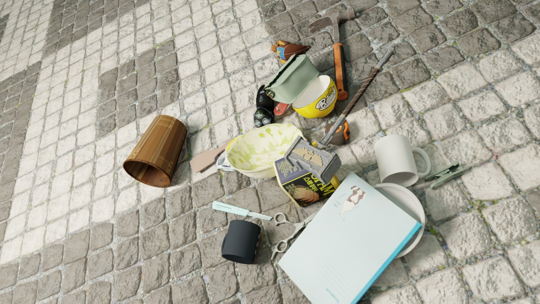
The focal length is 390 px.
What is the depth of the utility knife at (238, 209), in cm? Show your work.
Edge pixels: (212, 204), (269, 220)
Physical span parallel to the image plane ≈ 14.3 cm
Span in the image = √((269 - 212)² + (220 - 204)²) = 59 px
Depth = focal length × physical span / span in the image = 390 × 14.3 / 59 = 94.5 cm
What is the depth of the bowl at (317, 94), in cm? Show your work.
Edge pixels: (332, 80), (300, 115)
Physical span parallel to the image plane ≈ 11.9 cm
Span in the image = √((332 - 300)² + (115 - 80)²) = 47 px
Depth = focal length × physical span / span in the image = 390 × 11.9 / 47 = 98.7 cm
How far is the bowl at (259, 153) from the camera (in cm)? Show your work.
Edge pixels: (226, 158), (303, 134)
Physical span parallel to the image plane ≈ 19.4 cm
Span in the image = √((303 - 226)² + (158 - 134)²) = 81 px
Depth = focal length × physical span / span in the image = 390 × 19.4 / 81 = 93.4 cm
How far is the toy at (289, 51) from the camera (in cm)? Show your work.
Edge pixels: (279, 61), (309, 45)
Physical span parallel to the image plane ≈ 9.8 cm
Span in the image = √((309 - 279)² + (61 - 45)²) = 34 px
Depth = focal length × physical span / span in the image = 390 × 9.8 / 34 = 112.4 cm
